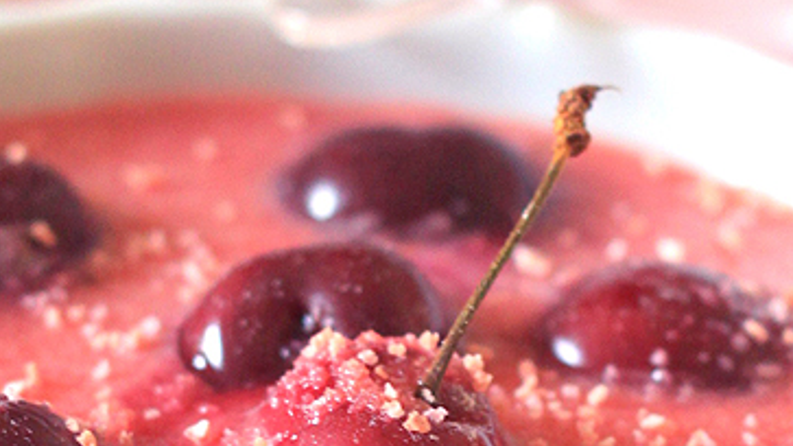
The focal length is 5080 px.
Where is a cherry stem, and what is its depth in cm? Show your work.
Position in the image: (527, 219)
Opposite edges: (424, 401), (595, 86)
Span in pixels = √((595 - 424)² + (401 - 86)²) = 358 px
Physical span ≈ 2.8 cm
Depth = focal length × physical span / span in pixels = 5080 × 2.8 / 358 = 39.7 cm
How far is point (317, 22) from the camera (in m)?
0.45
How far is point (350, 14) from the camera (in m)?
0.46
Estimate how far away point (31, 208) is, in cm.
42.9
